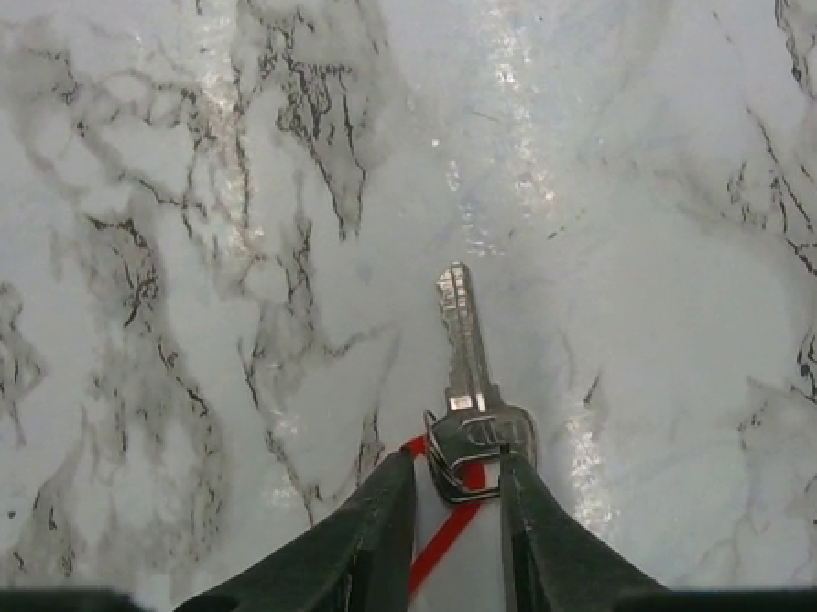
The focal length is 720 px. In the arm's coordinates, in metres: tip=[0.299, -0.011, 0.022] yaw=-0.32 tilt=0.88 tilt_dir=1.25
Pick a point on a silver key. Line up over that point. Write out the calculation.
Silver key: at (477, 427)
Spot straight below the gripper: (457, 466)
Gap right in the image ≈ 0.004 m
Gap up in the image ≈ 0.009 m
Image right, in the arm's axes = (cos(yaw), sin(yaw)) = (cos(-0.32), sin(-0.32)) = (0.949, -0.315)
Image up, in the arm's axes = (-sin(yaw), cos(yaw)) = (0.315, 0.949)
Move = gap right · image right + gap up · image up = 0.004 · (0.949, -0.315) + 0.009 · (0.315, 0.949) = (0.007, 0.007) m
Goal = tip + move = (0.299, -0.011) + (0.007, 0.007) = (0.306, -0.004) m
Length of the move = √(0.007² + 0.007²) = 0.010 m
Lined up before moving (within 0.02 m)? 0.010 < 0.02, so yes
